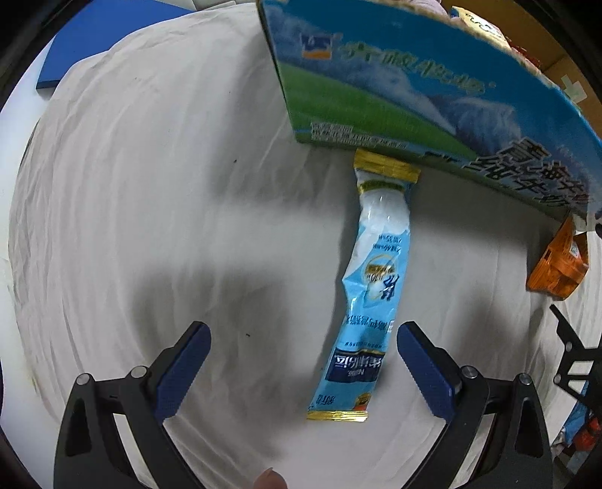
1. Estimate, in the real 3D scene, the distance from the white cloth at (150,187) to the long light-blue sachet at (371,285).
Approx. 18.0 cm
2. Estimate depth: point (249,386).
Approx. 14.1 cm
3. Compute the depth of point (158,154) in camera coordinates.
Approx. 15.4 cm
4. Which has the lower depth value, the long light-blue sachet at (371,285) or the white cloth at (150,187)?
The long light-blue sachet
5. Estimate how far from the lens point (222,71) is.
Approx. 15.3 cm
